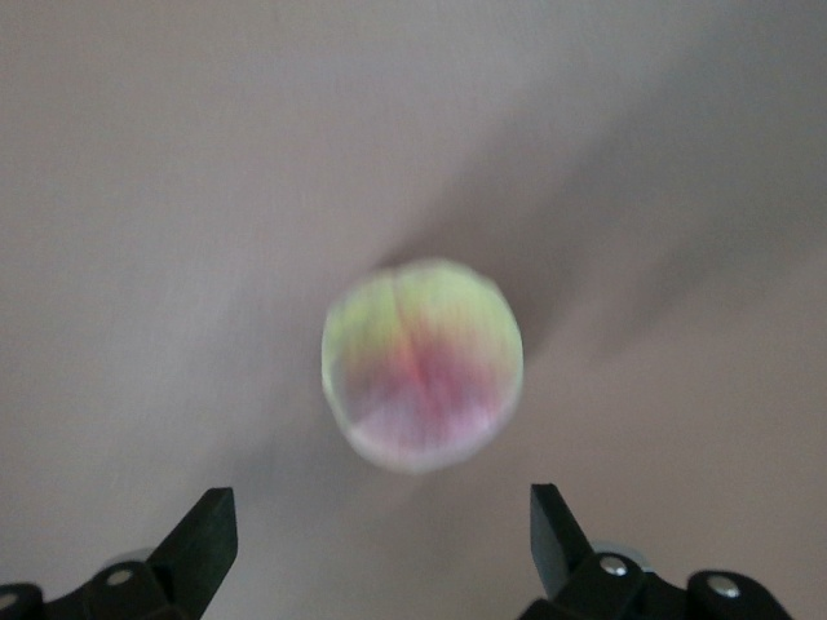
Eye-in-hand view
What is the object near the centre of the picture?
It appears to be a peach, or a similar round fruit.
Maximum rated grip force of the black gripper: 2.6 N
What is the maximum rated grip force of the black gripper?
The maximum rated grip force of the black gripper is 2.6 N.
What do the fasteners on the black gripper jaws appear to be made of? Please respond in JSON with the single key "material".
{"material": "metal"}
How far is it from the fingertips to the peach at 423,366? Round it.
2 in in a straight line.
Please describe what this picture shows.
A blurry, round, yellow-green and pinkish-red fruit resembling a peach rests on a plain greyish surface, with two black gripper jaws visible along the bottom edge.
